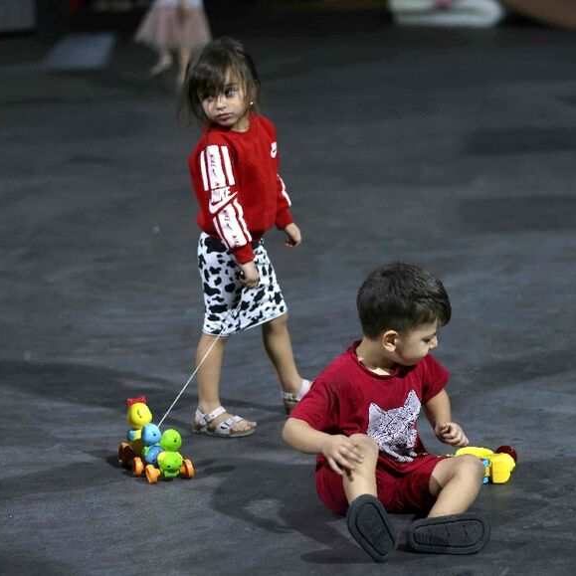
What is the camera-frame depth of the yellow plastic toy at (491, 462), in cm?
972.7
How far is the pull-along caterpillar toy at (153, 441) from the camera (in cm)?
1018.0
